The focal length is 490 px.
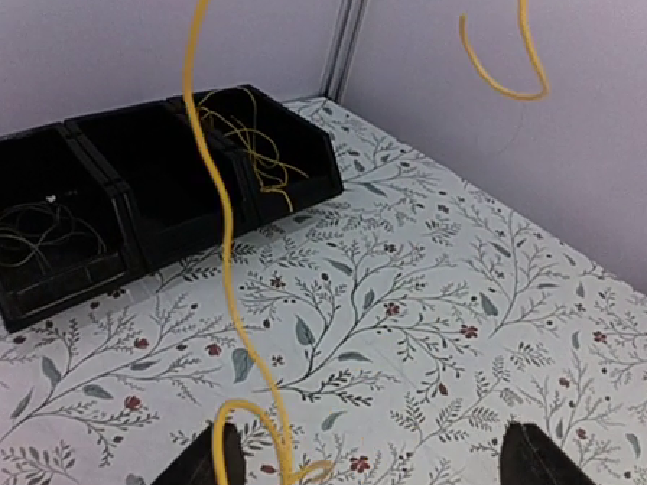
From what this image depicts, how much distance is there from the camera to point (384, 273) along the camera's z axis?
18.97 inches

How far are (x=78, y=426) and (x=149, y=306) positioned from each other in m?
0.12

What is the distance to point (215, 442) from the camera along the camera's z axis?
0.09 meters

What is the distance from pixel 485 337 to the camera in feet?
1.44

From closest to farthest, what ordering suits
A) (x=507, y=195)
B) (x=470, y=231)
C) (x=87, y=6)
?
(x=87, y=6) → (x=470, y=231) → (x=507, y=195)

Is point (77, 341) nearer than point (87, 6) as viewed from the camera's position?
Yes

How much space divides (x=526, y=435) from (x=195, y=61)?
65.1cm

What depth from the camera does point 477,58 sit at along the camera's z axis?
2.147ft

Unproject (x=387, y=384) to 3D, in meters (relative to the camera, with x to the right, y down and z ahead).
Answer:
(0.049, 0.112, 0.375)

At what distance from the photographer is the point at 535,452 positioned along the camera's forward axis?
0.256ft

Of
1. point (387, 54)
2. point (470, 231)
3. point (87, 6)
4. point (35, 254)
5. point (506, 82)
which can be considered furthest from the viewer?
point (387, 54)

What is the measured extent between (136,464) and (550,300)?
1.427 ft

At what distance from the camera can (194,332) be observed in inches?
14.81

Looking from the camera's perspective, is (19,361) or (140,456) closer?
(140,456)

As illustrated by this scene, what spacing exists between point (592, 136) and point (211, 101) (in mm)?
490

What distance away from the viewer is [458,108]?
70.8 centimetres

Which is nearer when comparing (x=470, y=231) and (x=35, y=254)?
(x=35, y=254)

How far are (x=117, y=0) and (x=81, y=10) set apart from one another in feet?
0.15

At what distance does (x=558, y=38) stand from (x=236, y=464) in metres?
0.65

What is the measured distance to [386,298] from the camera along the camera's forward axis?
1.492ft

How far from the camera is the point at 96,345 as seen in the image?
341 millimetres

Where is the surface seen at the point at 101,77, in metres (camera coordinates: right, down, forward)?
(-0.275, -0.195, 0.539)

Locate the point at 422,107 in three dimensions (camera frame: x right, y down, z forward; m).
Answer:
(0.157, -0.215, 0.753)
